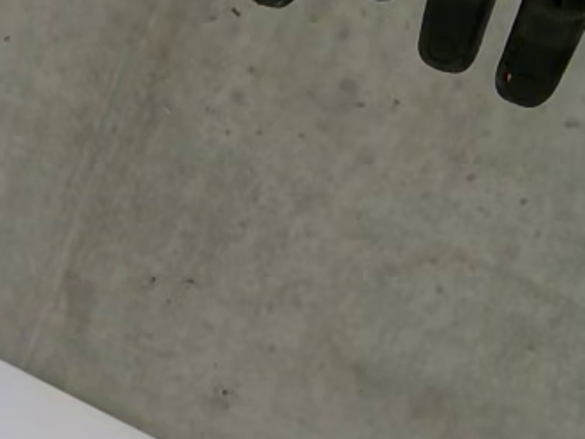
[INFO] the point at (76, 145) z-depth: 0.693m.
[INFO] the point at (229, 205) observed depth: 0.678m.
[INFO] the point at (390, 279) depth value: 0.664m.
[INFO] viewer distance to the point at (192, 399): 0.699m.
[INFO] camera depth of the point at (74, 383): 0.715m.
[INFO] range the point at (69, 335) to the point at (76, 145): 0.198m.
